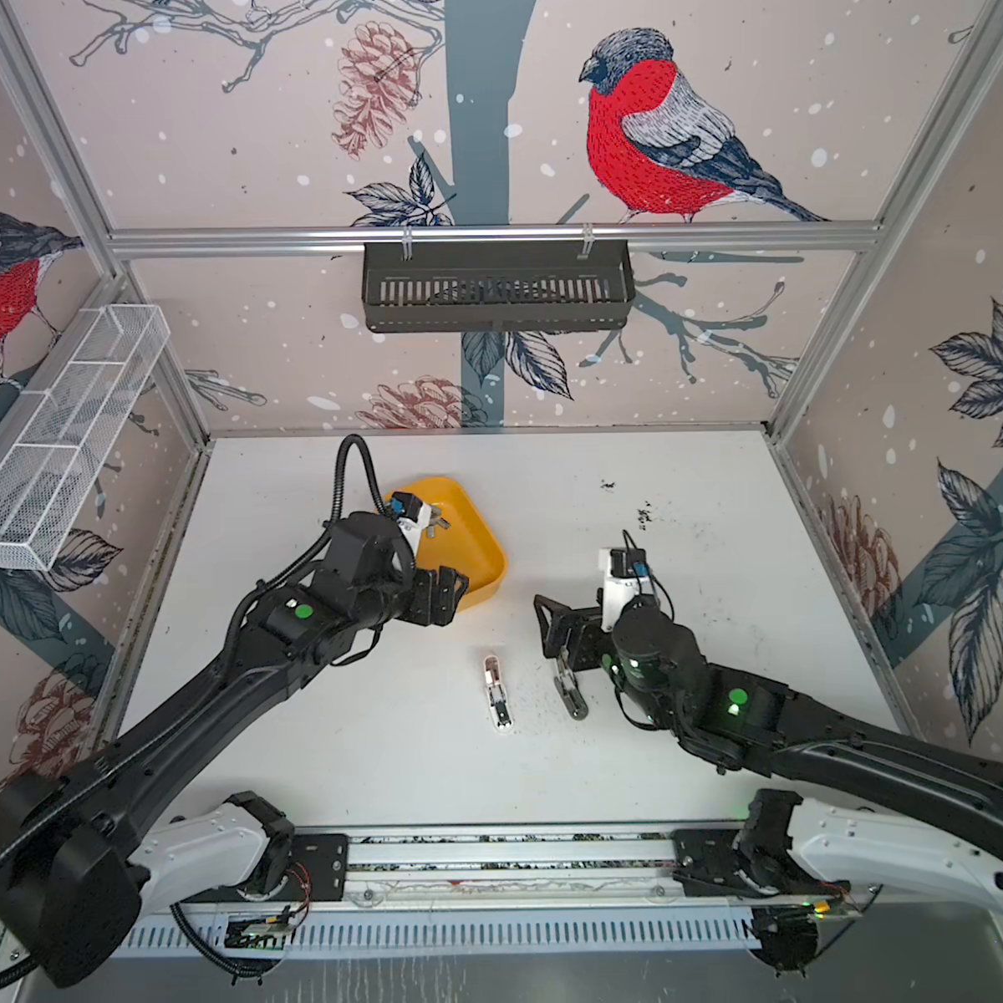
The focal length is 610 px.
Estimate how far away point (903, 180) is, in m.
0.876
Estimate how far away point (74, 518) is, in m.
0.715
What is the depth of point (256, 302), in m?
1.062
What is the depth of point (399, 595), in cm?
67.1
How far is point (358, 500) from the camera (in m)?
1.131
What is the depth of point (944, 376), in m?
0.814
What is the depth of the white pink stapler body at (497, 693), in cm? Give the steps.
Actual size ≈ 10.3 cm
Endpoints: (486, 657), (508, 729)
Size in the image = √((508 − 486)² + (729 − 657)²) = 75 px
Distance from the camera = focal length × actual size / size in the image = 610 × 10.3 / 75 = 83.8 cm
